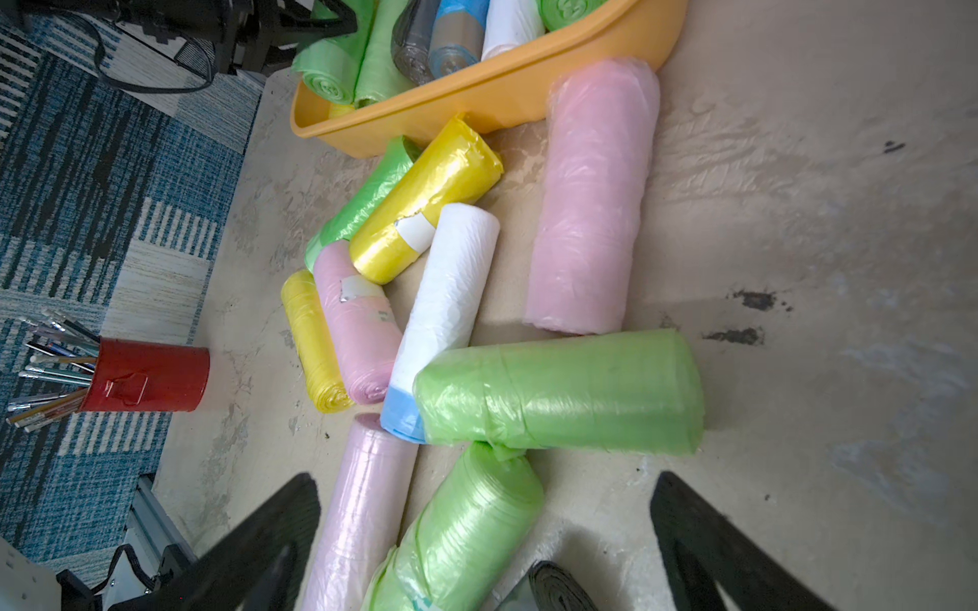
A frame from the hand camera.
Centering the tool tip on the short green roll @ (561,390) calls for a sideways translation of 0.03 m to the right.
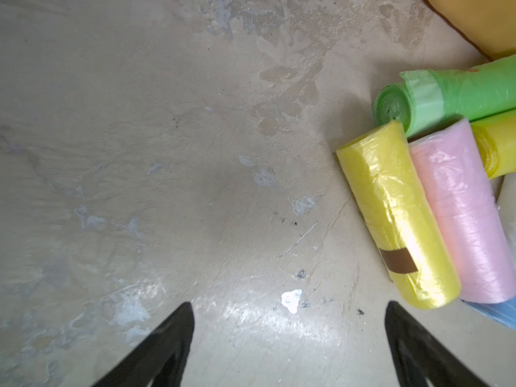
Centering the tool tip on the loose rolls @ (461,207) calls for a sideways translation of 0.12 m to the right.
